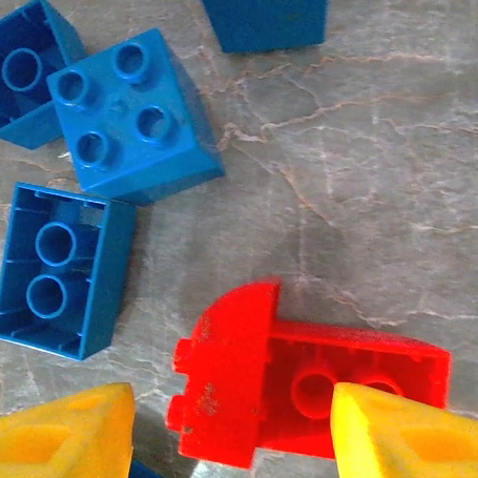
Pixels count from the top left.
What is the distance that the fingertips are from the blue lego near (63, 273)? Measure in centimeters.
~6.8 cm
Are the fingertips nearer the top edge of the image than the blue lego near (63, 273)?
no
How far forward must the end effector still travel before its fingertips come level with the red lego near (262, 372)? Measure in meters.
~0.009 m
